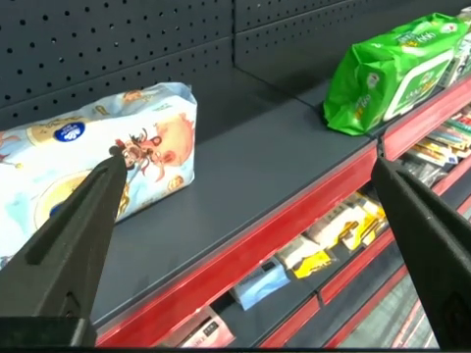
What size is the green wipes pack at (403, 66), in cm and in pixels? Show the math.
Real size ≈ 20.4 cm
Edge pixels: (324, 107), (464, 35)
Size in the image = √((464 - 324)² + (107 - 35)²) = 157 px
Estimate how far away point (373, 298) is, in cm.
105.8
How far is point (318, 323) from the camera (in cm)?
100.0
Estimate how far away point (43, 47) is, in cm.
40.9
